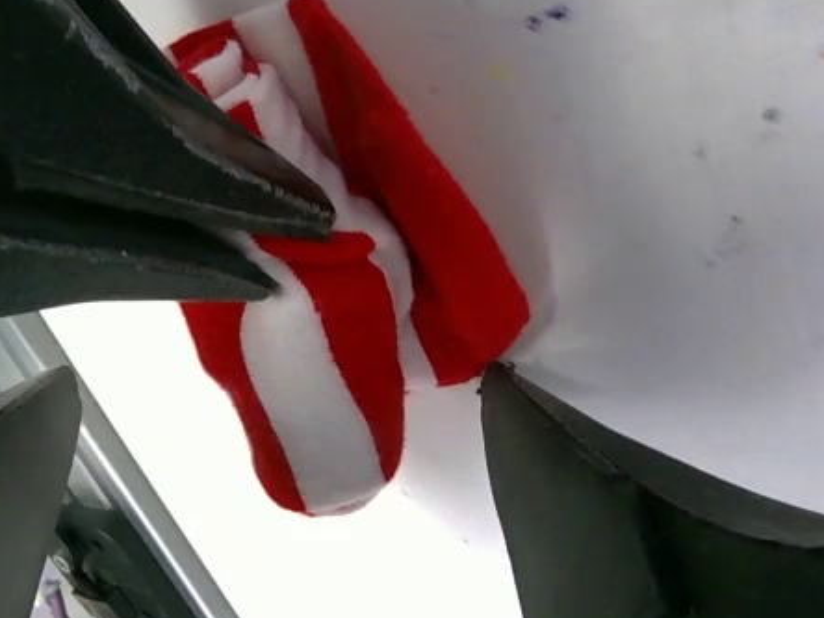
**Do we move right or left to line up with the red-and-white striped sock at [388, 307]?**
right

